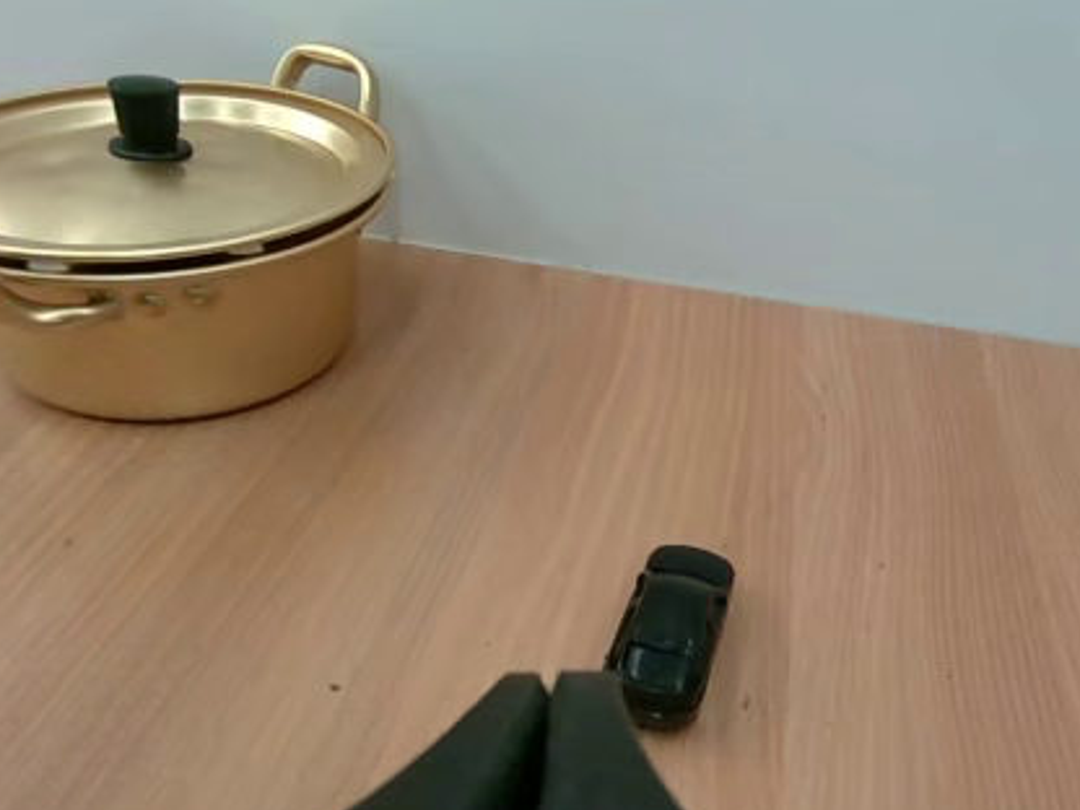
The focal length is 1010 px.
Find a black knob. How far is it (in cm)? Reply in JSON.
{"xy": [149, 99], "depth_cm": 34.5}
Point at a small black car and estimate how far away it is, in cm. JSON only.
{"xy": [668, 637], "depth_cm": 27.3}
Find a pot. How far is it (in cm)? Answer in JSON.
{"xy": [141, 234], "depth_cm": 31.3}
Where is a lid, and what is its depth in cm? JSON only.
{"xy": [136, 170], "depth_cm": 34.6}
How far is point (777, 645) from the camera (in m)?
0.301
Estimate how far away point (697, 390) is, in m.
0.412
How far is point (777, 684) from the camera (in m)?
0.289
